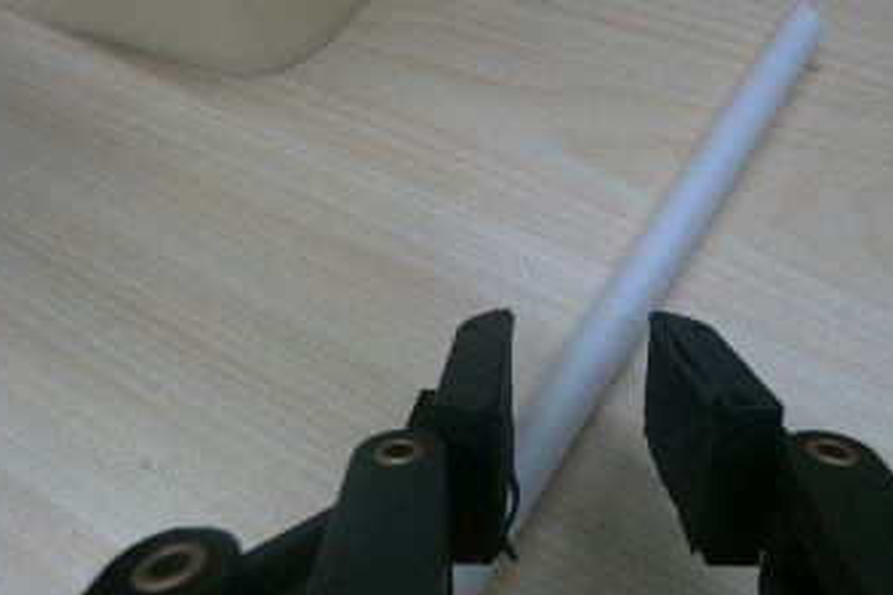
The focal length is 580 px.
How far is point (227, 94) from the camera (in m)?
0.171
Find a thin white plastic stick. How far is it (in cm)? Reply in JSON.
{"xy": [555, 412], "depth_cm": 11.4}
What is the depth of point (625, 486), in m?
0.114
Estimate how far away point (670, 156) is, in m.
0.153
